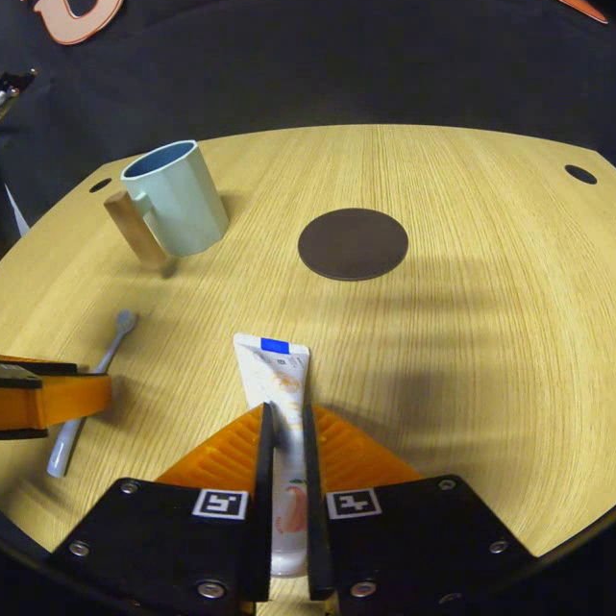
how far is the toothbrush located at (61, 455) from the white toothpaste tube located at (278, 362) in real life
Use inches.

It's about 7.5 in.

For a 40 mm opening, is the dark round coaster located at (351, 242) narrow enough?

no

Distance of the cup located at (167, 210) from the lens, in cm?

Roughly 24.4 cm from the viewpoint.

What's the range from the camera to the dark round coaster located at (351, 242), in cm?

24.5 cm or so.

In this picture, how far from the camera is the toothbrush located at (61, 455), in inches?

The camera is 5.6 in from the toothbrush located at (61, 455).

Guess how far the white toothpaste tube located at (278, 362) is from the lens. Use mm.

Maybe 158 mm.

